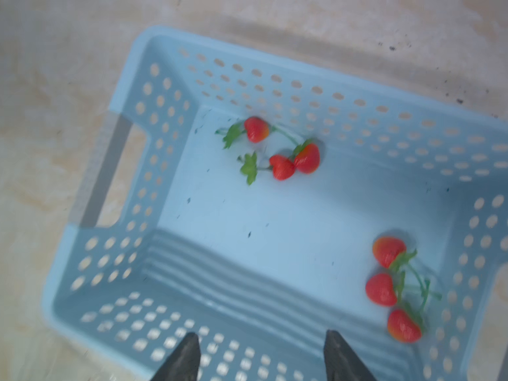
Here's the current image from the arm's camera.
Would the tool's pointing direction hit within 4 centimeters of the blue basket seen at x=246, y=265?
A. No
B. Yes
A
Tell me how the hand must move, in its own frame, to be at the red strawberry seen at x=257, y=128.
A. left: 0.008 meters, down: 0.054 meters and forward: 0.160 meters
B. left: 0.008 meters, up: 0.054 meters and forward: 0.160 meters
B
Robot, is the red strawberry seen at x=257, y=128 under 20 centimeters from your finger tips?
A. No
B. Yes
B
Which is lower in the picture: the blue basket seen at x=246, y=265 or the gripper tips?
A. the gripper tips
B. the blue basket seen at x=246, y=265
A
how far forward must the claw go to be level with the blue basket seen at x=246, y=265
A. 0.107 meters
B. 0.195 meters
A
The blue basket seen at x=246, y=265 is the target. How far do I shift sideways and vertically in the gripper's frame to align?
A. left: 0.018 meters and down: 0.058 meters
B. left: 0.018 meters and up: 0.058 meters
A
